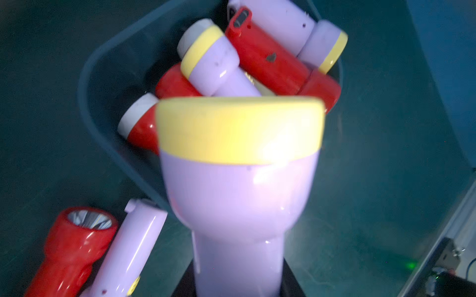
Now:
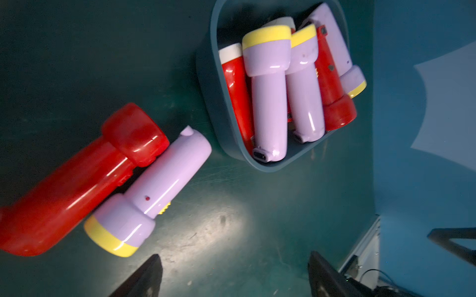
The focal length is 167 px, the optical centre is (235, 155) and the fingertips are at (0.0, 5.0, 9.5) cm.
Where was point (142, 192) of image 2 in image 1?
[99, 287]
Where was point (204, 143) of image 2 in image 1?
[149, 212]
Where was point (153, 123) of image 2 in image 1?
[80, 226]
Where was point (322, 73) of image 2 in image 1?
[264, 67]
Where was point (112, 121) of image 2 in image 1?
[48, 243]
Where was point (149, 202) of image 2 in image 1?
[107, 294]
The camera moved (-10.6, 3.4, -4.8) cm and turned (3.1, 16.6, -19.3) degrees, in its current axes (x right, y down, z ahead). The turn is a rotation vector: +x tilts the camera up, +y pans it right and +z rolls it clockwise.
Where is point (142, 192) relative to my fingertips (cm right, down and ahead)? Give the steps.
Match in image 1: (99, 287)
Lens distortion: small
With the camera's turn undone = (99, 287) rotated by (-3.1, -16.6, 19.3) degrees = (-89, 276)
Shift in x = -89 - 142 = -231 px
Pixels from centre = -89 - 235 = -324 px
Depth = (focal length * move right - pixels from centre * move ahead) / shift = (167 * (-10.6) - (-324) * (-4.8)) / (-231) = (-1770.2 - 1555.2) / (-231) = -3325.4 / (-231) = 14.4 cm
Right of the camera ≈ -8.0 cm
Down from the camera ≈ 3.0 cm
Offset = (right, down, depth) - fingertips = (-8.0, 3.0, 14.4) - (0.0, 5.0, 9.5) = (-8.0, -2.0, 4.9) cm
Between the fingers? no
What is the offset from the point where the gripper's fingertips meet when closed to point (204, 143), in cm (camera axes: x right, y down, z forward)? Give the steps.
Match in image 1: (149, 212)
Lens distortion: small
With the camera's turn undone = (149, 212) rotated by (-3.1, -16.6, 19.3) degrees = (51, 188)
Shift in x = 51 - 204 = -153 px
Pixels from centre = 51 - 235 = -184 px
Depth = (focal length * move right - pixels from centre * move ahead) / shift = (167 * (-10.6) - (-184) * (-4.8)) / (-153) = (-1770.2 - 883.2) / (-153) = -2653.4 / (-153) = 17.3 cm
Right of the camera = (x - centre x) * depth / focal length = (204 - 235) * 17.3 / 167 = -3.2 cm
Down from the camera = (y - centre y) * depth / focal length = (143 - 155) * 17.3 / 167 = -1.2 cm
Offset = (right, down, depth) - fingertips = (-3.2, -1.2, 17.3) - (0.0, 5.0, 9.5) = (-3.2, -6.2, 7.8) cm
Between the fingers? no
